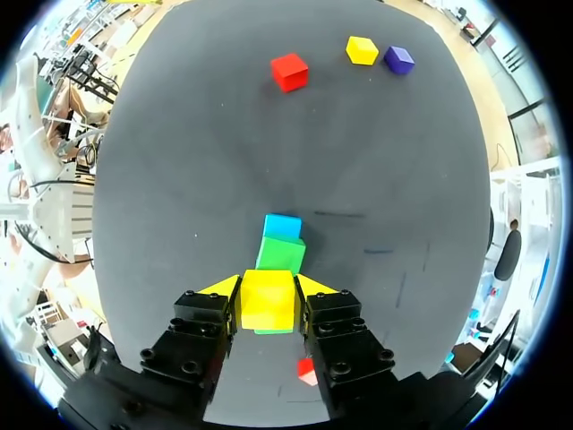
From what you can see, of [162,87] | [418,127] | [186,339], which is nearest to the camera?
[186,339]

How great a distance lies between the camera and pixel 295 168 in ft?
0.597

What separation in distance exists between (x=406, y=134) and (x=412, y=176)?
5.1cm

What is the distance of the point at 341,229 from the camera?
178 millimetres

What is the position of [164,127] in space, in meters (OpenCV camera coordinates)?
(-0.139, -0.103, 0.194)

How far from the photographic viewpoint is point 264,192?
18.4cm

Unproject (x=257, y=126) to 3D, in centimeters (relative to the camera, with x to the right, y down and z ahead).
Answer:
(-1.8, -8.6, 18.5)

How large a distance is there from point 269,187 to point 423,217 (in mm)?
182

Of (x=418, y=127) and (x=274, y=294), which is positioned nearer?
(x=274, y=294)

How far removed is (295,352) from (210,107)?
0.309 metres

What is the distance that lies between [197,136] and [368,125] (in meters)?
0.191

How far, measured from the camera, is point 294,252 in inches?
4.84

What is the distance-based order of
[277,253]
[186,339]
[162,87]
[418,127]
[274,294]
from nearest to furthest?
1. [186,339]
2. [274,294]
3. [277,253]
4. [418,127]
5. [162,87]

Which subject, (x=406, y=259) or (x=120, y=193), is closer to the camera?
(x=406, y=259)

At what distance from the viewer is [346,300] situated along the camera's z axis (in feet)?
0.221

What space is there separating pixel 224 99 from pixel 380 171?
0.192 m

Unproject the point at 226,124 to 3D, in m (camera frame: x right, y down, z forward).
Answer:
(-0.052, -0.093, 0.188)

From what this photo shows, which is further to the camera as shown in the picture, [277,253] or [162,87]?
[162,87]

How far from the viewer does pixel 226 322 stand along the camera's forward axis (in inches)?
2.54

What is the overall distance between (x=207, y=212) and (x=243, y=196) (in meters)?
0.042

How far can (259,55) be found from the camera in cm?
18.6

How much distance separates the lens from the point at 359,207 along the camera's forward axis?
0.580ft

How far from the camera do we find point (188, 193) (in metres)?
0.190
